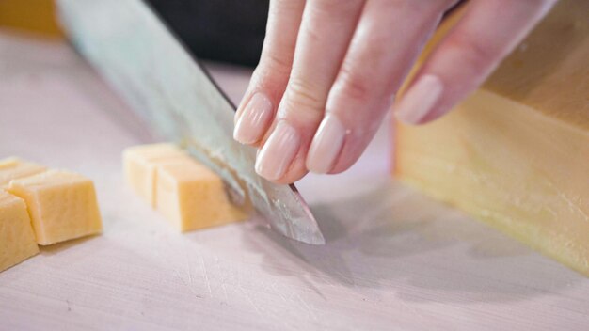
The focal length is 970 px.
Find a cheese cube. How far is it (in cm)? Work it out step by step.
Location: (59, 205)
Edge pixels: (14, 180), (101, 228)
Apparent size = sqrt((101 - 14)^2 + (228 - 180)^2) = 99 px
Real size ≈ 2.2 cm
Distance = focal length * real size / apparent size = 970 * 2.2 / 99 = 21.6 cm
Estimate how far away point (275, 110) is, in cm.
19.7
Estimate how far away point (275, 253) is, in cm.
21.9
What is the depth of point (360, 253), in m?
0.22
